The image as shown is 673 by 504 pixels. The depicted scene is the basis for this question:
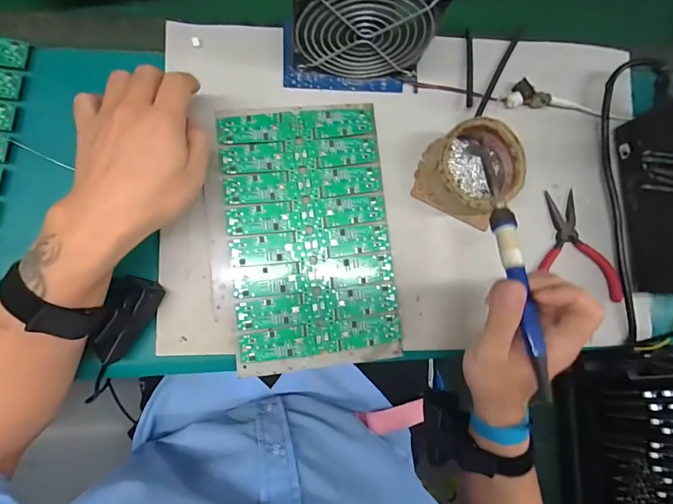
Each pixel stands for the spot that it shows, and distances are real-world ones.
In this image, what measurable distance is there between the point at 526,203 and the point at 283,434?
353 millimetres

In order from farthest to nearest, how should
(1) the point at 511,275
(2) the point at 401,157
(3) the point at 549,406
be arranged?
(3) the point at 549,406 → (2) the point at 401,157 → (1) the point at 511,275

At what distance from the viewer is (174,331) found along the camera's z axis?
33.7 cm

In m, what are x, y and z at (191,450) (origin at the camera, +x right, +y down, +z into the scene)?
(-0.145, 0.198, 0.373)

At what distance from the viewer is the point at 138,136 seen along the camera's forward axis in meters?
0.265

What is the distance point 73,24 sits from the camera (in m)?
0.362

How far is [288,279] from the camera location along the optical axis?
1.135 ft

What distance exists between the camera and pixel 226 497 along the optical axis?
311 millimetres

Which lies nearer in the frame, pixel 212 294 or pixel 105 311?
pixel 105 311

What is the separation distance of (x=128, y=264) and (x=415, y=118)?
307 mm

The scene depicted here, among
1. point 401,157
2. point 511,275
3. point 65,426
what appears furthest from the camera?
point 65,426

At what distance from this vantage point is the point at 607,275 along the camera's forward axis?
1.262ft

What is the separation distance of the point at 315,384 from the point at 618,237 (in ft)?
1.327

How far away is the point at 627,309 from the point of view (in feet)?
1.248

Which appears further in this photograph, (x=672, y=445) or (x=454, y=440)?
(x=672, y=445)

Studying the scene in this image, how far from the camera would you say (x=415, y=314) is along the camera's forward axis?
14.46 inches

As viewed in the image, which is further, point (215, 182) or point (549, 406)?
point (549, 406)

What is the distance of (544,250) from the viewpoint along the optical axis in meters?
0.387

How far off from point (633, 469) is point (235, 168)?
692mm

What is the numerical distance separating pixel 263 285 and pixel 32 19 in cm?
32.4

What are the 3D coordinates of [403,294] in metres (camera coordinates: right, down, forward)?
(0.066, 0.042, 0.369)

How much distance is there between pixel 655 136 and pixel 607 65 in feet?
0.335

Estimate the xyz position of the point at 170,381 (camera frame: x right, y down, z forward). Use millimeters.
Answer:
(-216, 169, 485)
